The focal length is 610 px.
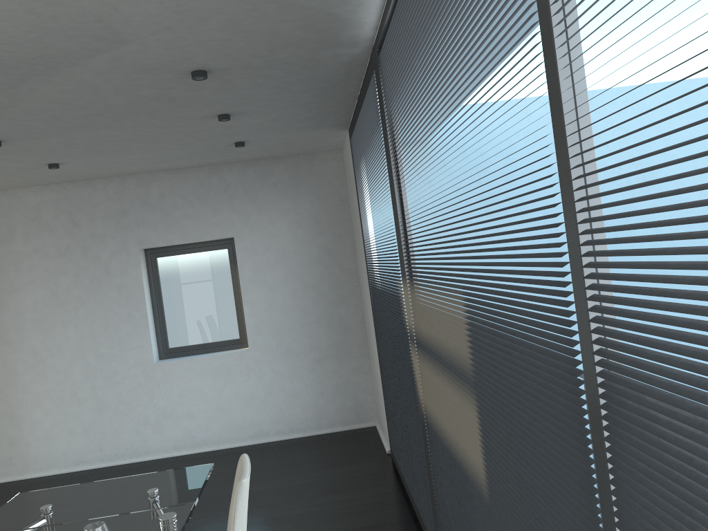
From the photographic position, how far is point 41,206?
575cm

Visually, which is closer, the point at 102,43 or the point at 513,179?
the point at 513,179

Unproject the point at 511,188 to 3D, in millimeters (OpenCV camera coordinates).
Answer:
(369, -181, 1437)

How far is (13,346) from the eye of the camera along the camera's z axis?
573 centimetres

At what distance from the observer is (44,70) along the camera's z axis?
285 centimetres

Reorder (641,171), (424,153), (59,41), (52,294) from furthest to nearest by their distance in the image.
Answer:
(52,294) → (59,41) → (424,153) → (641,171)

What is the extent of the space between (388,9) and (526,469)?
1.91 m

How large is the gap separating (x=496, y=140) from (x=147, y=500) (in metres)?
2.12

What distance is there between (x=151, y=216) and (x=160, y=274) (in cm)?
60

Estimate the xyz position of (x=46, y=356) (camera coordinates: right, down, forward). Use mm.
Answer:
(-2886, 854, 5757)

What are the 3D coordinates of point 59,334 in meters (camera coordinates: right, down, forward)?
(-2.77, 0.65, 5.76)

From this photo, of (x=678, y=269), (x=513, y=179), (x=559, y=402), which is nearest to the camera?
(x=678, y=269)

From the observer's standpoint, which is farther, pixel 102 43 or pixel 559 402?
pixel 102 43

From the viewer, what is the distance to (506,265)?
4.75ft

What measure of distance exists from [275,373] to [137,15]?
4.06 m

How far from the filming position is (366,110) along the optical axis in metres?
3.65

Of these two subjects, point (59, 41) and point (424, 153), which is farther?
point (59, 41)

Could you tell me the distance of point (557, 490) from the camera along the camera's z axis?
130 centimetres

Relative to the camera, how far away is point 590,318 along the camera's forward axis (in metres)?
1.05

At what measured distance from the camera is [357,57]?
3249 millimetres

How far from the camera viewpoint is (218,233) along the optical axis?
19.2ft

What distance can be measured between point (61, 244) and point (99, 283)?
504mm

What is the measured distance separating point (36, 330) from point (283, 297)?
7.61 ft
